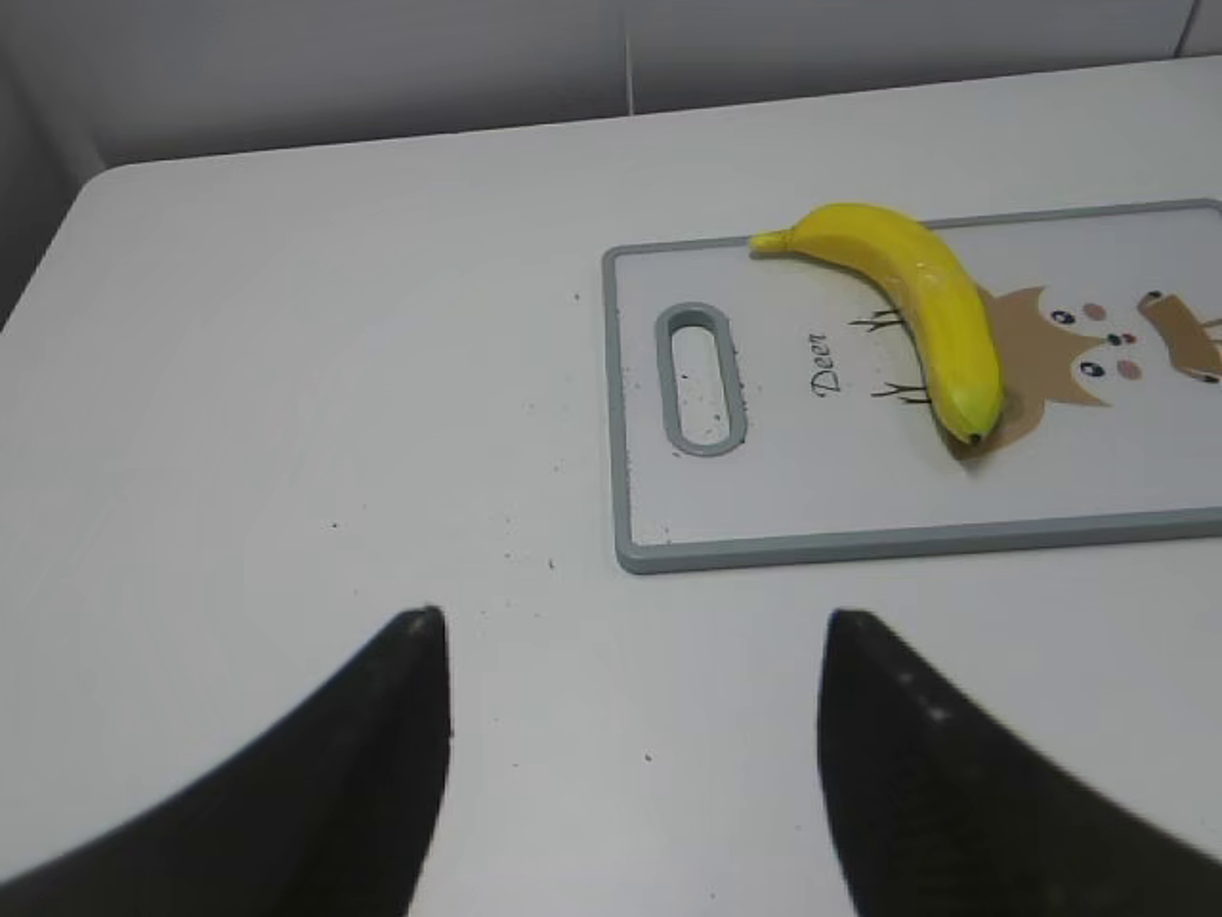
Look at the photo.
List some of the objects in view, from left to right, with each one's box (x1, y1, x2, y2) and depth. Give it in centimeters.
white cutting board: [605, 201, 1222, 573]; 43.6 cm
yellow banana: [750, 203, 1004, 445]; 45.9 cm

